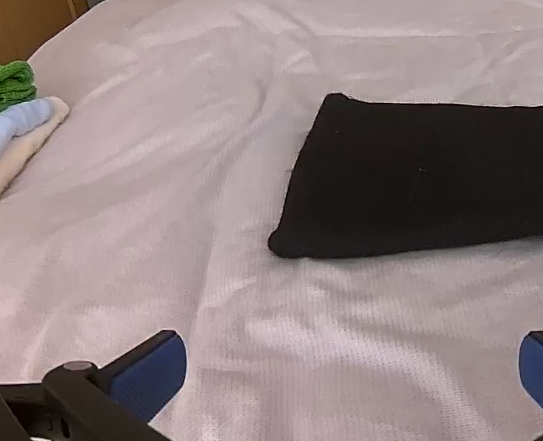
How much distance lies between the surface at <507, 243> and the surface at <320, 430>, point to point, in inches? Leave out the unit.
7.3

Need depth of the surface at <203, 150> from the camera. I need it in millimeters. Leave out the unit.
514

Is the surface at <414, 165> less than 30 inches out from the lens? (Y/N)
Y.

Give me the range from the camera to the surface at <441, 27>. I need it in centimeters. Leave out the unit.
69.6

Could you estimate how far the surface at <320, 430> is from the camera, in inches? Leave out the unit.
10.2

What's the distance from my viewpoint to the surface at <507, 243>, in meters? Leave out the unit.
0.334

